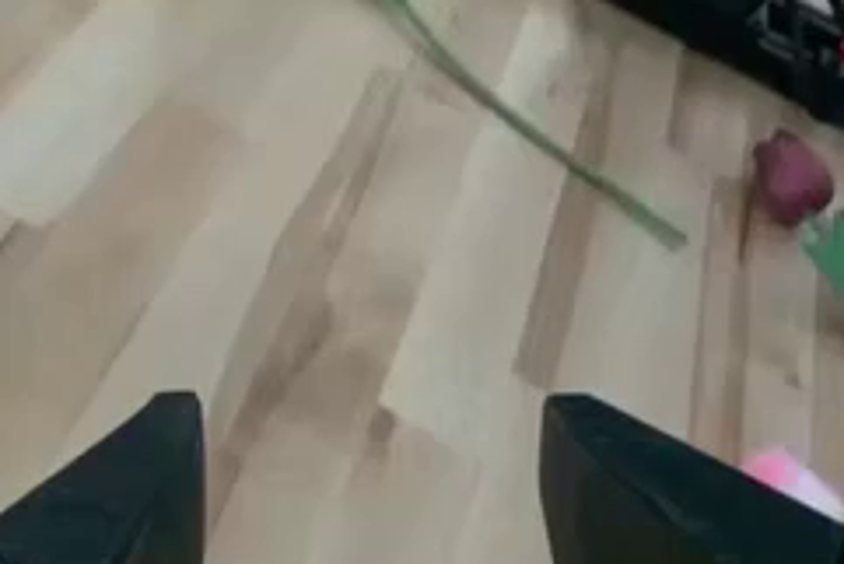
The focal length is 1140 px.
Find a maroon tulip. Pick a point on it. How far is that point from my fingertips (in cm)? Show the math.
Where the fingertips would meet: pixel (381, 440), depth ≈ 11.0 cm
Maroon tulip: pixel (793, 173), depth ≈ 54.3 cm
Ahead = object depth - fingertip depth = 54.3 - 11.0 = 43.3 cm
Right of the fingertips ≈ 23.8 cm
Down from the fingertips ≈ -5.2 cm
Distance = √(ahead² + right² + down²) = √(43.3² + 23.8² + (-5.2)²) = 49.7 cm
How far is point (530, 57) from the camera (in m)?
0.57
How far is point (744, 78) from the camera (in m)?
0.63
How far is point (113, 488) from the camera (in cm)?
8.2
